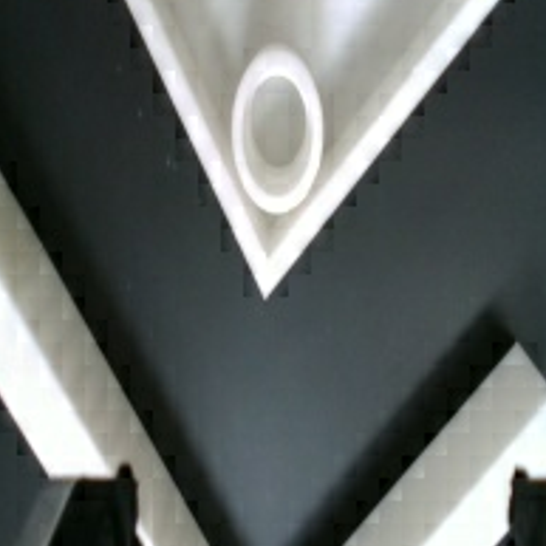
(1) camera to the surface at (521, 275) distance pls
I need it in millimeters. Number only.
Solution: 196
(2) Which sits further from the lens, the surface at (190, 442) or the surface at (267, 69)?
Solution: surface at (190, 442)
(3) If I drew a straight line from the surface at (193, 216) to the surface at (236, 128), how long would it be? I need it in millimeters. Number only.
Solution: 44
